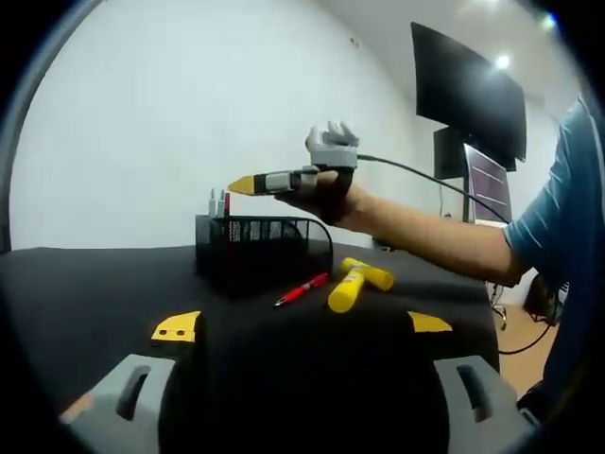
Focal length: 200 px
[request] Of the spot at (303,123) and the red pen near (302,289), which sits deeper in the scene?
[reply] the spot at (303,123)
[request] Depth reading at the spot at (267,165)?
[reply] about 27.6 inches
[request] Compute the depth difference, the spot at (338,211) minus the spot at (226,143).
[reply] about -12.3 inches
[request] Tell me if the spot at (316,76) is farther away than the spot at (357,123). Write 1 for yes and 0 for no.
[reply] 0
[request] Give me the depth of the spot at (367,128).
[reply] about 45.1 inches
